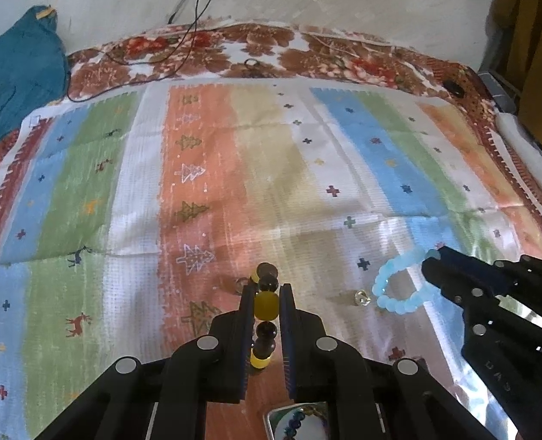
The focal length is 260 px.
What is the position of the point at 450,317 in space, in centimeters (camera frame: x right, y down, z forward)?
(22.7, 12.0, 26.0)

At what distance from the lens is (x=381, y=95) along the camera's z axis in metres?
0.60

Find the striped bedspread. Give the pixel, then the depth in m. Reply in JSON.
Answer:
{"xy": [133, 213], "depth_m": 0.295}

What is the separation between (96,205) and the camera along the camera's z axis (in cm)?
29.4

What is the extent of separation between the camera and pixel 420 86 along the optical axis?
0.68 m

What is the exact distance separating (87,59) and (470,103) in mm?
1289

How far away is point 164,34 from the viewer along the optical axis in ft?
2.04

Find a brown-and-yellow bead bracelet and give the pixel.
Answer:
(264, 305)

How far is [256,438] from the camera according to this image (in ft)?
0.56

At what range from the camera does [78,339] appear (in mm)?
195

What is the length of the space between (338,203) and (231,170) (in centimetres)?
15.2

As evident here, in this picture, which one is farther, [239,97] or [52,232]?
[239,97]

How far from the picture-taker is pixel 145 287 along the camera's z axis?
24.4 cm

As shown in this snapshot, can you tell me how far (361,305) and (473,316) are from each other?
0.568ft

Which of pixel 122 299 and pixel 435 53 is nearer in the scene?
pixel 122 299

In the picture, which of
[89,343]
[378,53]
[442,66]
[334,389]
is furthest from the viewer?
[442,66]

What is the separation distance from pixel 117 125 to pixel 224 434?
1.593 ft

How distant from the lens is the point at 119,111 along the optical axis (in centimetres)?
42.3

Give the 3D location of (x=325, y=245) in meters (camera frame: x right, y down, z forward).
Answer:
(0.064, 0.030, 0.303)
